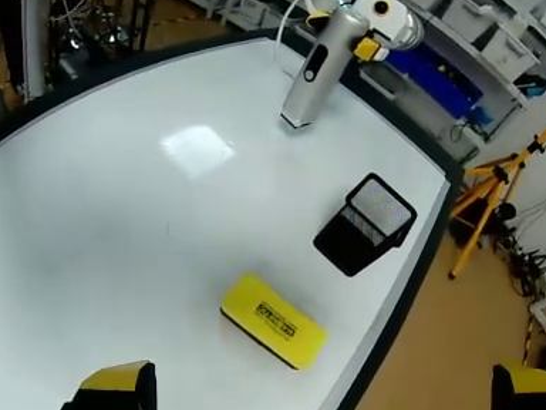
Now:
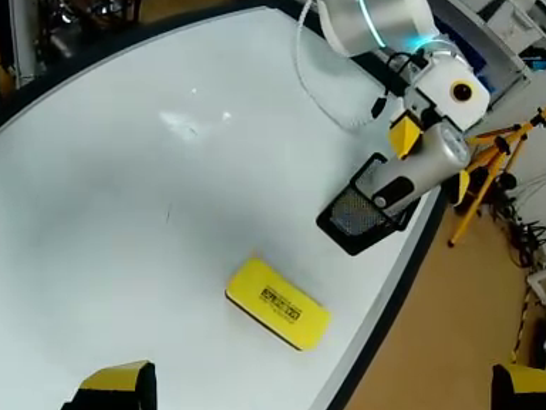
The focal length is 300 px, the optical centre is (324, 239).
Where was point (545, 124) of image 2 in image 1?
[542, 150]
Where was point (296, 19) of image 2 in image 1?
[296, 51]
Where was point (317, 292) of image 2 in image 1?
[314, 311]
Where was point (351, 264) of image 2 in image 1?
[349, 284]
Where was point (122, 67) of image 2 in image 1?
[128, 90]
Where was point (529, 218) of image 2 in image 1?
[530, 247]
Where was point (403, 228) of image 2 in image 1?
[399, 244]
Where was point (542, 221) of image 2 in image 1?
[543, 249]
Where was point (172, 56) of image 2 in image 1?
[176, 82]
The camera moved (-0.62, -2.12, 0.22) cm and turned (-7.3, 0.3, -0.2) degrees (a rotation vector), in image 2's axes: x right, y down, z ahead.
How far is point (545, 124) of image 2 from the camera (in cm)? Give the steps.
Match in image 1: (542, 150)
Lens distortion: too large to triangulate
Depth ~ 122.0 cm
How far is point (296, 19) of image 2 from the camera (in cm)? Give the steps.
Match in image 1: (296, 51)
Lens distortion: too large to triangulate
Depth ~ 58.9 cm
